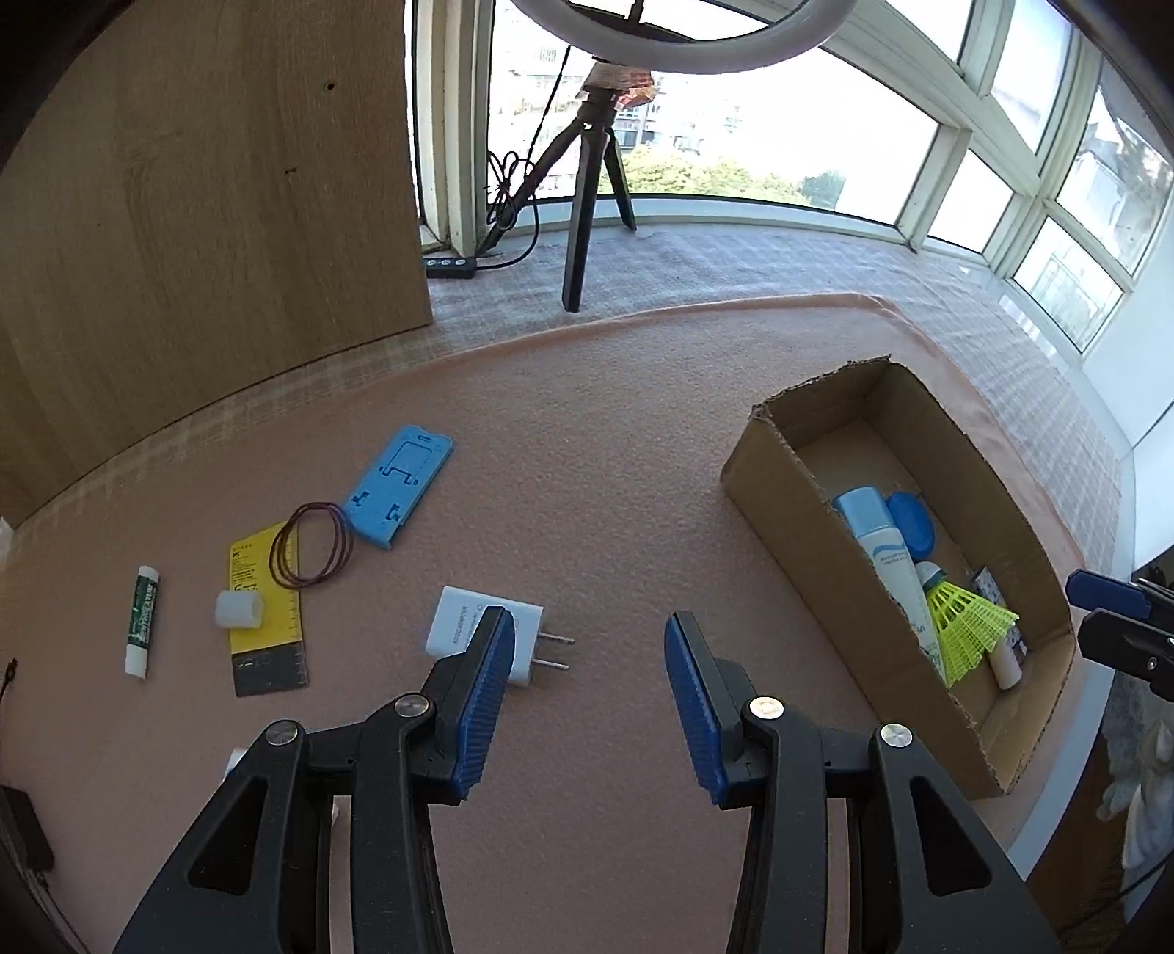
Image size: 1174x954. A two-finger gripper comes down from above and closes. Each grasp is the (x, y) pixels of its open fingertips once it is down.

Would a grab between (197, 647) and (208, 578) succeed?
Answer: No

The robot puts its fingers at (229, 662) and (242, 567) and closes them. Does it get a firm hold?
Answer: Yes

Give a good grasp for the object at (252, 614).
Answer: [[239, 650], [248, 578]]

